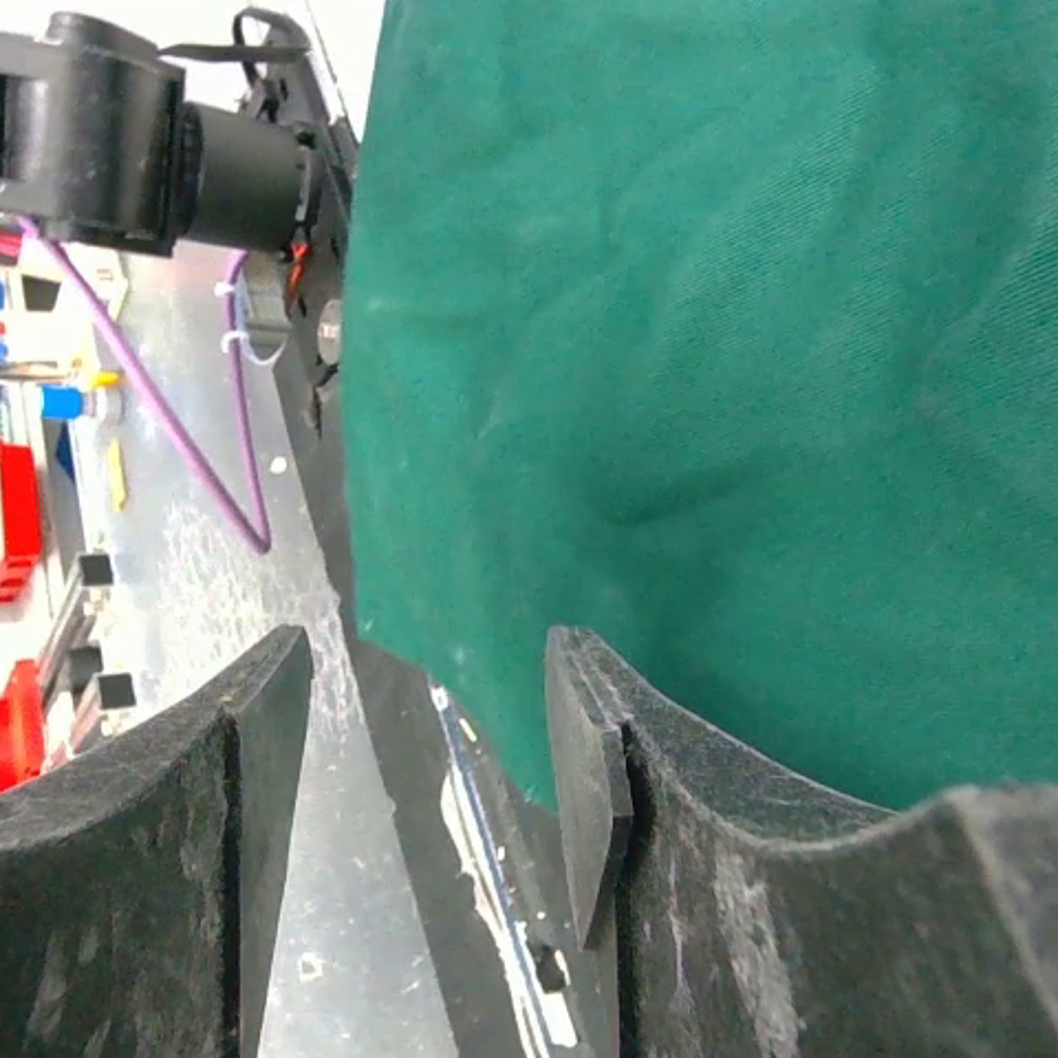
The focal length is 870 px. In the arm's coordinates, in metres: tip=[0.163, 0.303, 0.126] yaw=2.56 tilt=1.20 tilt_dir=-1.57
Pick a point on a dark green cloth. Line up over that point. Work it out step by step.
Dark green cloth: pixel (759, 307)
Going straight down, the gripper lands at: (636, 622)
Error right in the picture ≈ 0.030 m
Error up in the picture ≈ 0.058 m
Picture right, in the arm's axes = (cos(yaw), sin(yaw)) = (cos(2.56), sin(2.56)) = (-0.836, 0.549)
Picture up, in the arm's axes = (-sin(yaw), cos(yaw)) = (-0.549, -0.836)
Move = error right * picture right + error up * picture up = 0.030 * (-0.836, 0.549) + 0.058 * (-0.549, -0.836) = (-0.057, -0.032) m
Goal = tip + move = (0.163, 0.303) + (-0.057, -0.032) = (0.106, 0.271) m
Distance to move = sqrt((-0.057)^2 + (-0.032)^2) = 0.065 m
Lined up before moving (within 0.02 m)? 0.065 >= 0.02, so no
